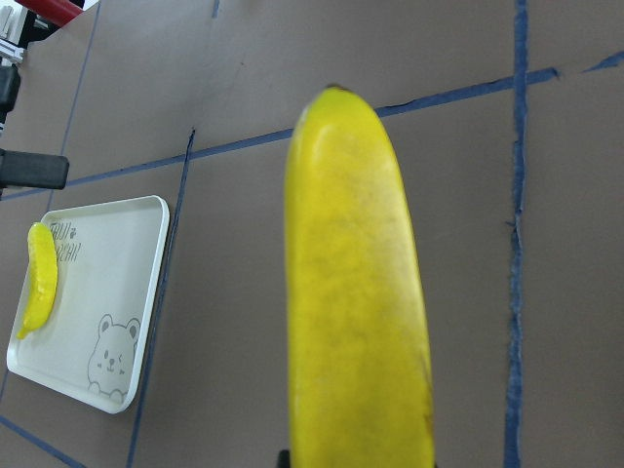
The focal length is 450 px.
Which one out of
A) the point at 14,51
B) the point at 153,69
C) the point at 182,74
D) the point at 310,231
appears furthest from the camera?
the point at 14,51

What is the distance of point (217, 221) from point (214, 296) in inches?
3.39

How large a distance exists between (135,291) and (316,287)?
20.51 inches

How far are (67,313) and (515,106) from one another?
0.654 metres

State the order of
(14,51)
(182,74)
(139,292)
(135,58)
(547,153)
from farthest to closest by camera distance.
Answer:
(14,51) > (135,58) > (182,74) > (139,292) > (547,153)

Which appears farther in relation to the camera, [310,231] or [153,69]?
[153,69]

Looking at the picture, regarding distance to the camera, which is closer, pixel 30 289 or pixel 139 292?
pixel 139 292

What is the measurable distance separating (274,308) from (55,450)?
1.377ft

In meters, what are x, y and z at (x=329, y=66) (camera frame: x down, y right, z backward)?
(-0.170, 0.016, -0.461)

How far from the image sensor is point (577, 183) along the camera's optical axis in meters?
0.294

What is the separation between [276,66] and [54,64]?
0.738 metres

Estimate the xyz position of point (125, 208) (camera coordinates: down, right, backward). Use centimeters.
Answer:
(-3.5, -26.6, -63.9)

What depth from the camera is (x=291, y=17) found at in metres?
0.520

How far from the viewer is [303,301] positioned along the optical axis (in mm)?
113

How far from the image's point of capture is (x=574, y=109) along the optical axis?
1.005 ft

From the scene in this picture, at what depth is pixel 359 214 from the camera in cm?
11.9

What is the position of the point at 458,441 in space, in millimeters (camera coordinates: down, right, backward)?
(139, 97, -300)

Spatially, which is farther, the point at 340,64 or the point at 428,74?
the point at 340,64

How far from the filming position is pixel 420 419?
10.6 cm

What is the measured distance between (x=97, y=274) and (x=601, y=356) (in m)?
0.613

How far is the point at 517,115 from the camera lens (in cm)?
32.9

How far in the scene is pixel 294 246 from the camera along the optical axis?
0.118 metres

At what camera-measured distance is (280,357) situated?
0.410 m
